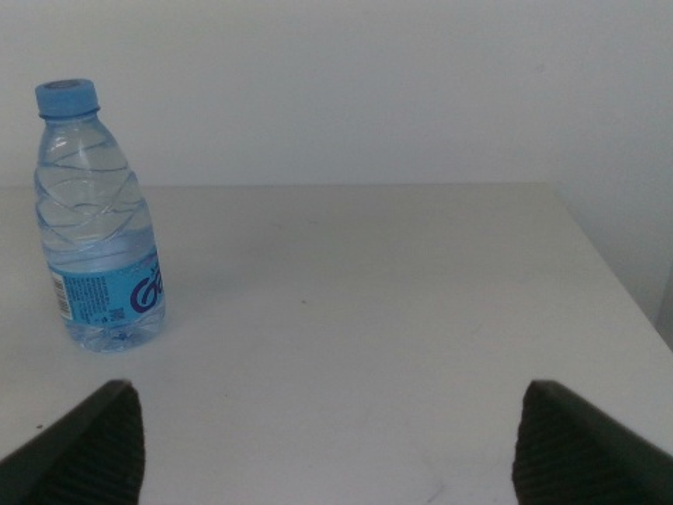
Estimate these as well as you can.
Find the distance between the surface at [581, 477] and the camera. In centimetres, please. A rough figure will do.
The surface at [581, 477] sits about 10 centimetres away.
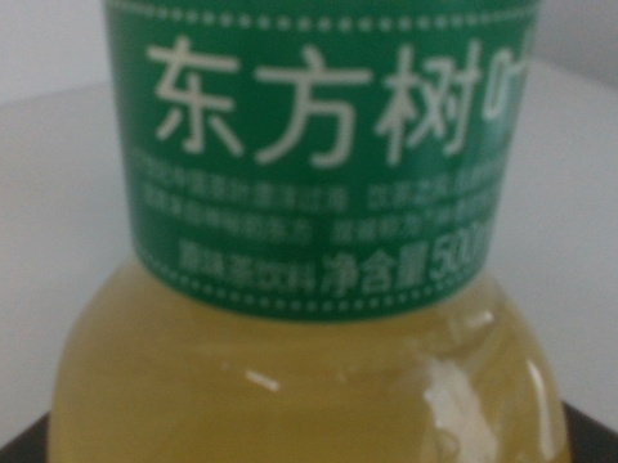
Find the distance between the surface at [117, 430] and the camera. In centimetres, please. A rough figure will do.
The surface at [117, 430] sits about 9 centimetres away.
